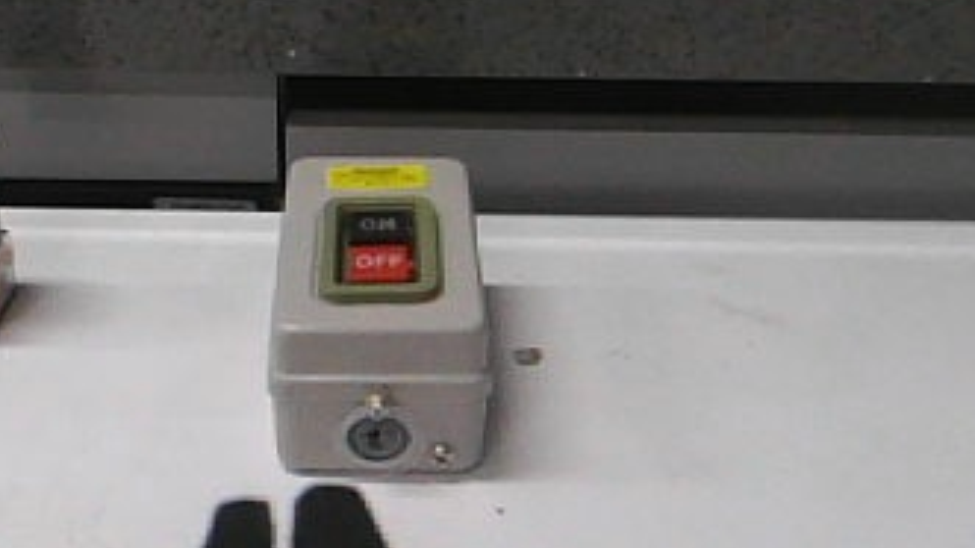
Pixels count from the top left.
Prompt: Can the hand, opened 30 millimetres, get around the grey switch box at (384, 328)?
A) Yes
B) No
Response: B)

